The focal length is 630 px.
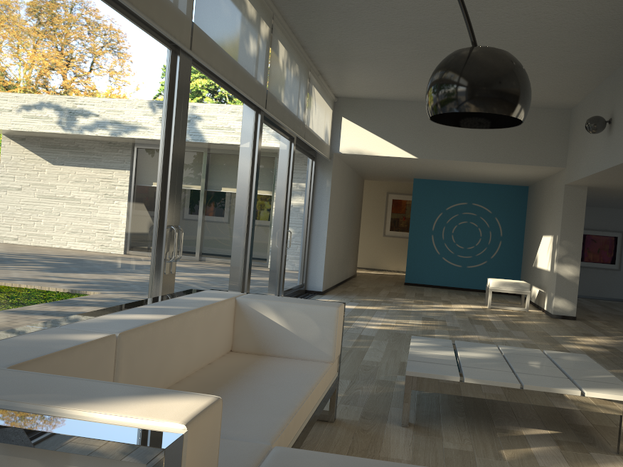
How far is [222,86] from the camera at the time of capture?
4891 millimetres

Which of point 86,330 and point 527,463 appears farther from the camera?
point 527,463

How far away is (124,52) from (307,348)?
1824 mm

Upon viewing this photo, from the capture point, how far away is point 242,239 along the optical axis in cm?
577

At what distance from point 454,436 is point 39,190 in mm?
2358

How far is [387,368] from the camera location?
483cm

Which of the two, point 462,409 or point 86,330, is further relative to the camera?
point 462,409

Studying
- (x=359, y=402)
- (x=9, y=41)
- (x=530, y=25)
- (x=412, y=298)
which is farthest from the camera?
(x=412, y=298)

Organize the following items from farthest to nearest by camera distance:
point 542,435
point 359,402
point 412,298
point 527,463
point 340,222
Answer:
point 340,222, point 412,298, point 359,402, point 542,435, point 527,463

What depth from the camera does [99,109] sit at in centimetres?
317

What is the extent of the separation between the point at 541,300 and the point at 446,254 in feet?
9.55

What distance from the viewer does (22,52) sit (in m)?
2.56

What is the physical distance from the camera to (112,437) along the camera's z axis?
112 centimetres

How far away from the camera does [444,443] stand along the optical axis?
3.18m

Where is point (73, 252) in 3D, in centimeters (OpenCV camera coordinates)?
(-114, 9, 304)

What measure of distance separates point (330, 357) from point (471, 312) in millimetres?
6310

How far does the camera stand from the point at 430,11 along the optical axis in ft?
18.5

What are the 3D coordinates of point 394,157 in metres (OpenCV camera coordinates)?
(1.27, -1.16, 9.61)

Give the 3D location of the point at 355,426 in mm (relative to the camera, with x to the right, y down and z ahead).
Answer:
(233, 1029, 3337)

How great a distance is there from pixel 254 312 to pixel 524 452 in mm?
1527

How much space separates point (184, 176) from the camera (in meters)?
4.31

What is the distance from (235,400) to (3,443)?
3.89 ft

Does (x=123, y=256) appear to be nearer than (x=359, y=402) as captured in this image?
Yes
